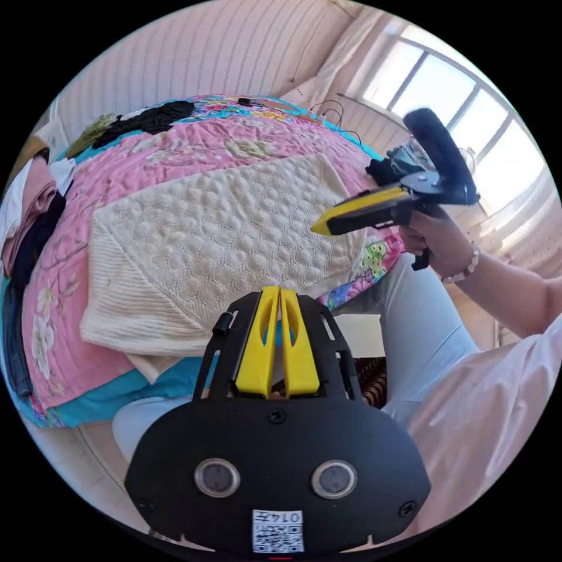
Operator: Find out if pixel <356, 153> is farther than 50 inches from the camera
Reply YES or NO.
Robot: NO.
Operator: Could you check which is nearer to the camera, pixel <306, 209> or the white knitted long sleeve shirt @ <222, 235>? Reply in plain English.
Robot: I'd say the white knitted long sleeve shirt @ <222, 235>.
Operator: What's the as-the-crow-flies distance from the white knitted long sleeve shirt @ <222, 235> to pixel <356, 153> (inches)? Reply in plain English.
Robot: Estimated: 30.7 inches.
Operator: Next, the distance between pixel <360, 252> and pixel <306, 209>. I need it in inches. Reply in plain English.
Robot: Roughly 5.0 inches.
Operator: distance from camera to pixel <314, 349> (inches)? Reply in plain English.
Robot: Around 2.9 inches.
